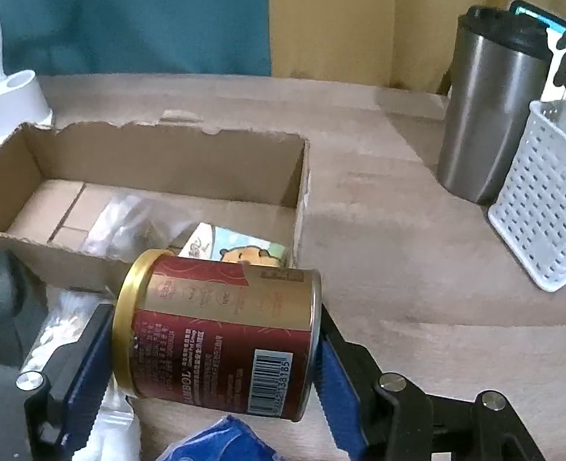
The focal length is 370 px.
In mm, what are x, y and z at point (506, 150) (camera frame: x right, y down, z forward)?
(192, -63, 262)

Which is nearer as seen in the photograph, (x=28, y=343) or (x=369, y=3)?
(x=28, y=343)

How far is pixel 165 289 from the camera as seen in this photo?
0.346 feet

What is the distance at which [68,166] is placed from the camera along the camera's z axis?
0.950 ft

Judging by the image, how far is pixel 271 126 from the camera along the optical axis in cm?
38.9

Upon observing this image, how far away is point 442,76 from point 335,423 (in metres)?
0.51

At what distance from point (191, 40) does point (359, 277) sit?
1.254 feet

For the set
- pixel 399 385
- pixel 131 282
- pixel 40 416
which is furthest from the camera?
pixel 131 282

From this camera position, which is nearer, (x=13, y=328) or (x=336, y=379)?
(x=336, y=379)

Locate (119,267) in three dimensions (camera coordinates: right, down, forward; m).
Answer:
(-0.087, 0.021, 0.182)

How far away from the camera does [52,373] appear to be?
70 millimetres

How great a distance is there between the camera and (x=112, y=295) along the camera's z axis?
20.8cm

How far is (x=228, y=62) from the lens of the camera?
1.523 feet

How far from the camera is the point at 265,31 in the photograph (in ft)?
1.39

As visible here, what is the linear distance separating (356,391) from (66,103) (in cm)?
51.6

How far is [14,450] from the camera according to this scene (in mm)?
43

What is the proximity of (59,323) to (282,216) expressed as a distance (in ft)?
0.59

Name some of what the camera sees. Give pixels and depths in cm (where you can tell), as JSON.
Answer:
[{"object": "clear bag", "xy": [61, 330]}, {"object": "white perforated basket", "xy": [554, 205]}, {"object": "red-and-gold can", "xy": [221, 336], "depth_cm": 10.0}, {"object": "steel tumbler", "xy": [489, 116], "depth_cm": 25.1}, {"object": "small illustrated pack", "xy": [233, 250], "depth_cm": 23.1}, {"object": "transparent bag", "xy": [126, 217]}]
